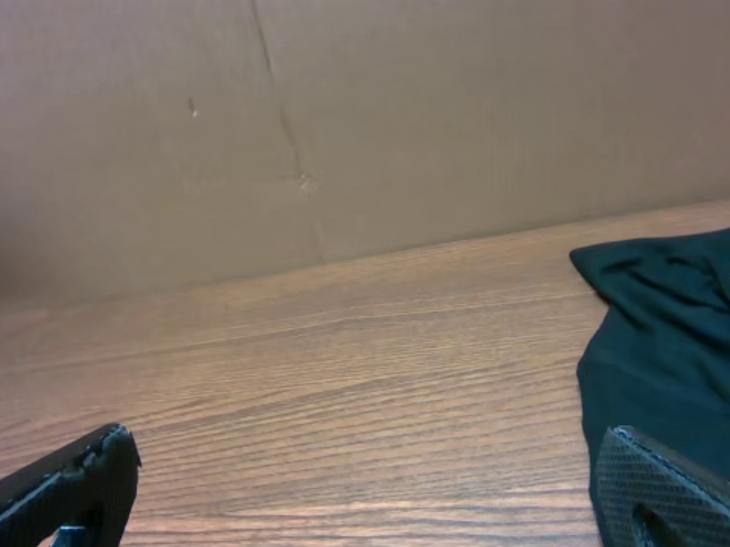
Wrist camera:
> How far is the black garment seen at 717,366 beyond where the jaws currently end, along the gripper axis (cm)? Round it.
Roughly 21 centimetres
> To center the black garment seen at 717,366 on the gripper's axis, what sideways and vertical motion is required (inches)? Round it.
9 inches right, 5 inches down
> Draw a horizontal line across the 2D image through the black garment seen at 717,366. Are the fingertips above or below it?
Below
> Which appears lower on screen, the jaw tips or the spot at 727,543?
The spot at 727,543
